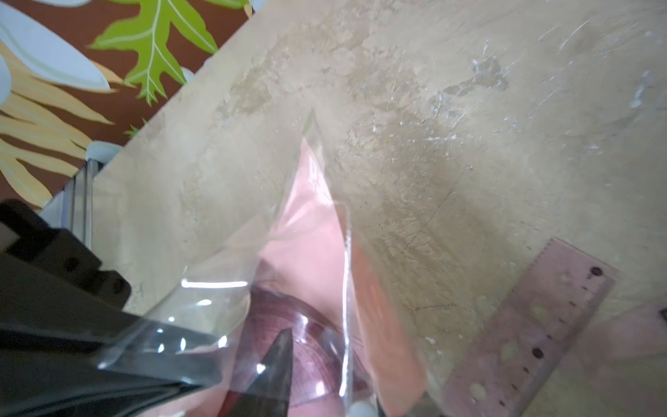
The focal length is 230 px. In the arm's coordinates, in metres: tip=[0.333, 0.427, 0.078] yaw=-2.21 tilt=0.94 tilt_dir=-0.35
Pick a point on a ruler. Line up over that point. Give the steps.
Ruler: at (547, 309)
Where the gripper would land: (370, 333)
Offset right in the image ≈ 0.097 m
Offset up in the image ≈ 0.014 m
Image right, in the arm's axes = (cos(yaw), sin(yaw)) = (cos(-2.21), sin(-2.21)) = (-0.597, -0.803)
Image up, in the arm's axes = (-sin(yaw), cos(yaw)) = (0.803, -0.597)
Move = offset right · image right + offset up · image up = 0.097 · (-0.597, -0.803) + 0.014 · (0.803, -0.597) = (-0.047, -0.086) m
Goal = tip + move = (0.333, 0.427) + (-0.047, -0.086) = (0.286, 0.341) m
Length of the move = √((-0.047)² + (-0.086)²) = 0.098 m
Lined up to begin with (within 0.02 m)? 0.098 ≥ 0.02, so no
